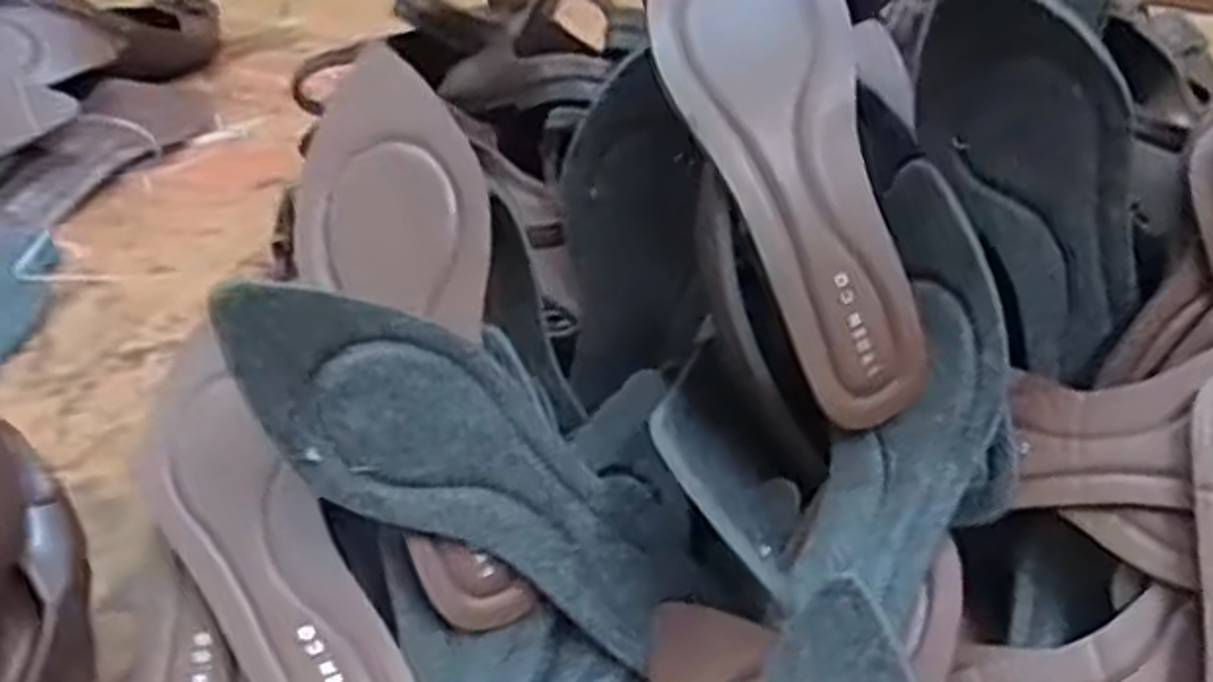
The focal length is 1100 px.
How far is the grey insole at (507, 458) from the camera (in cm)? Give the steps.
Edge pixels: (209, 304), (764, 612)
True span: about 26.1 cm
Apparent span = sqrt((764 - 209)^2 + (612 - 304)^2) = 635 px
Depth = focal length * true span / apparent span = 1100 * 26.1 / 635 = 45.2 cm
